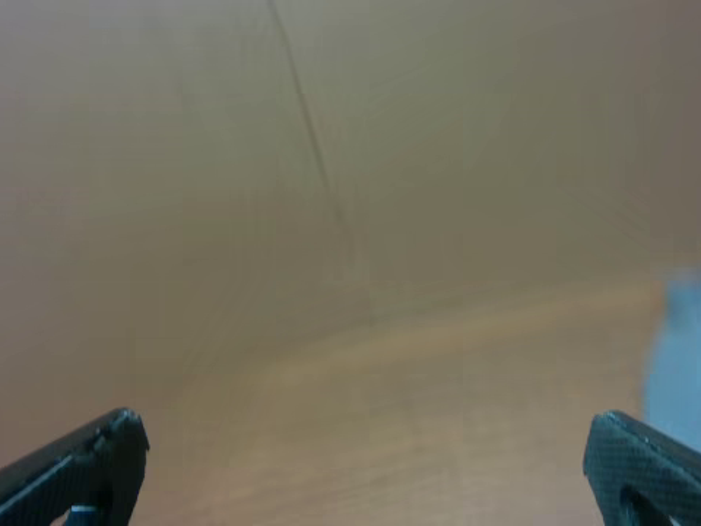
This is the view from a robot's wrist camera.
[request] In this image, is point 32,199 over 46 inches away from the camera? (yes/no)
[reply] No
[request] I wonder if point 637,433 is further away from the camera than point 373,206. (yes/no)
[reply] No
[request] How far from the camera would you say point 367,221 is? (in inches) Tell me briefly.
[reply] About 24.6 inches from the camera.
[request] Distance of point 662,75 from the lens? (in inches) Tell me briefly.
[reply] Approximately 20.7 inches.
